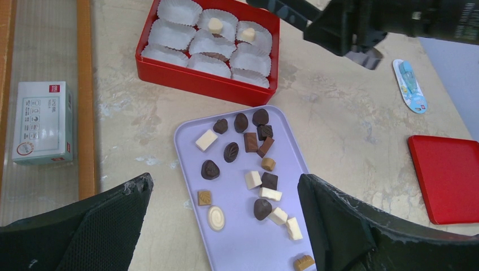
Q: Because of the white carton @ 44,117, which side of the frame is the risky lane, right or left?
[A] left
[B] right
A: [A] left
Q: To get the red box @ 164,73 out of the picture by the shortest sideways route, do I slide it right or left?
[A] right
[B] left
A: [B] left
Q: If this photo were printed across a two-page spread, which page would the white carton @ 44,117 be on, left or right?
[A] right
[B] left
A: [B] left
